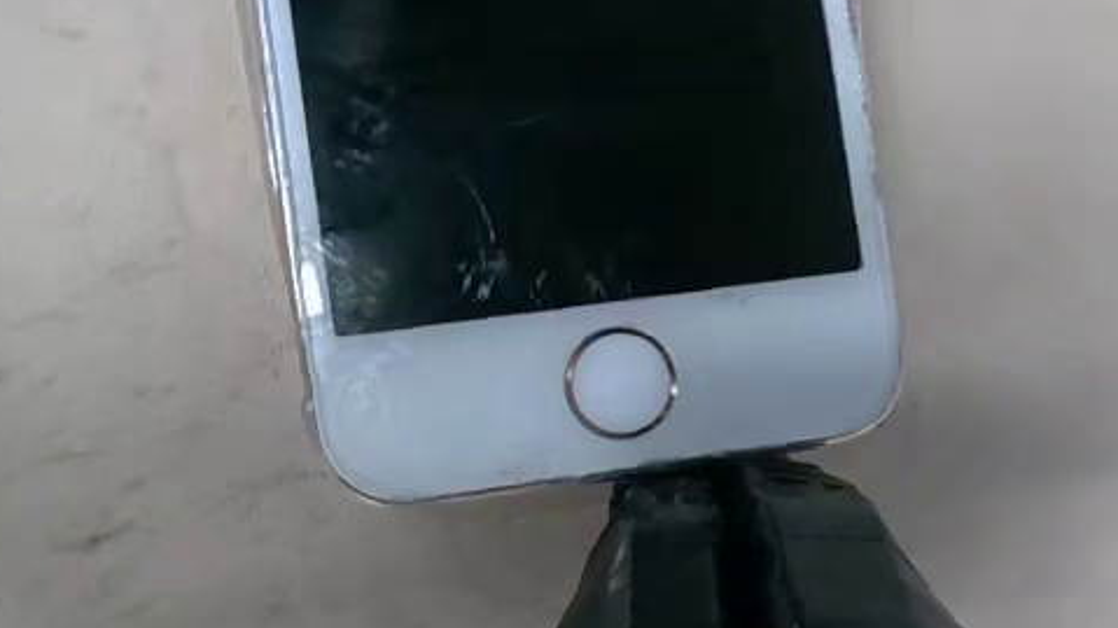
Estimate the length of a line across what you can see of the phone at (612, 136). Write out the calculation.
Physical span ≈ 5.9 cm
Edges: (273, 182), (867, 103)
Span in the image = sqrt((867 - 273)^2 + (182 - 103)^2) = 599 px
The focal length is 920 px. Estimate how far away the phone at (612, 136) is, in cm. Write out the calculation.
Distance = focal length * physical span / span in the image = 920 * 5.9 / 599 = 9.1 cm
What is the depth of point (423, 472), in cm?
8.9
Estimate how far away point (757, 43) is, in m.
0.09
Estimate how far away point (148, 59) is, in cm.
9.1
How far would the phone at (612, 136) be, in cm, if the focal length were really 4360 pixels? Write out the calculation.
Distance = focal length * physical span / span in the image = 4360 * 5.9 / 599 = 42.9 cm
